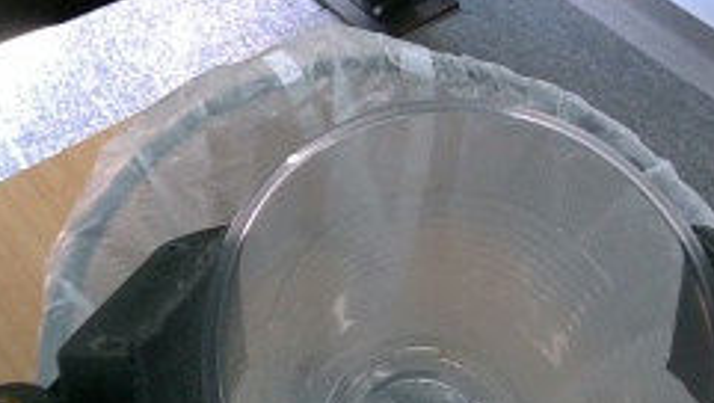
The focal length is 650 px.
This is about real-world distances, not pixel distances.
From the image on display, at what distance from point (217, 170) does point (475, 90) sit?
0.111 m

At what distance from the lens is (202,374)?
0.085 m

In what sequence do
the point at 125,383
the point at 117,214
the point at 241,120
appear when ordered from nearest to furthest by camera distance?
the point at 125,383 → the point at 117,214 → the point at 241,120

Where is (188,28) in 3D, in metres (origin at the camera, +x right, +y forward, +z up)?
(-0.408, 1.618, 0.421)

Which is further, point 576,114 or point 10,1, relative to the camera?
point 10,1

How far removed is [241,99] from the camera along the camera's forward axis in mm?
254

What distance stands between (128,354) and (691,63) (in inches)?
67.41

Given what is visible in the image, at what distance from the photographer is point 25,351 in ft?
1.560

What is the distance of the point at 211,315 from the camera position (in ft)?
0.285

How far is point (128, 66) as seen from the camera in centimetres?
154.1

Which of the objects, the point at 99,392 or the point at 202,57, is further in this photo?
the point at 202,57

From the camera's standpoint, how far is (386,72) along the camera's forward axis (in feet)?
0.894

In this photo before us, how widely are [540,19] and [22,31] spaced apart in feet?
3.763

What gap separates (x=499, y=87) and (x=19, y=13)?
124.5 cm

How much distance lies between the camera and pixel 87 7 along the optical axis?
132.9 cm

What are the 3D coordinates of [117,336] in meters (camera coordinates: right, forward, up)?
(-0.026, 0.070, -0.015)

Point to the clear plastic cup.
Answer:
(472, 354)

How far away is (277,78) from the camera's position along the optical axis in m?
0.258
